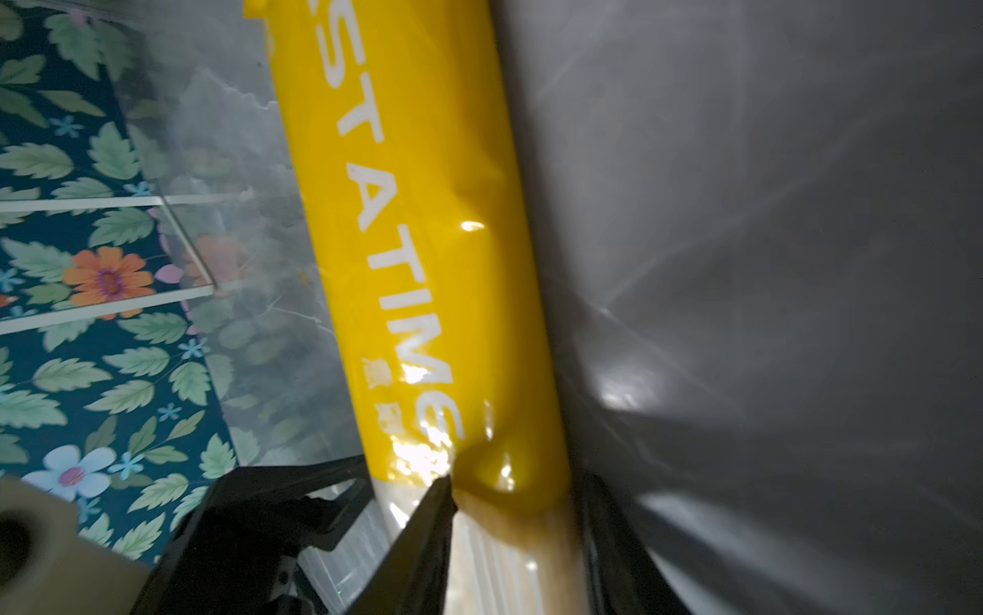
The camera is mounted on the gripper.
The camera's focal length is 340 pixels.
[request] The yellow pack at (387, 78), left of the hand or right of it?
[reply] Left
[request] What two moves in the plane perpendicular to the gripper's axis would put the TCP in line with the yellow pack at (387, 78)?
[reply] Left by 1.0 in, up by 3.7 in
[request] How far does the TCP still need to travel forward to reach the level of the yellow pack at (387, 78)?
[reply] 1.0 in
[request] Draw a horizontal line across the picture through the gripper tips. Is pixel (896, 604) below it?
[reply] Yes
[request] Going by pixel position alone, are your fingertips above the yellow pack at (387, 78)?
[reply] No
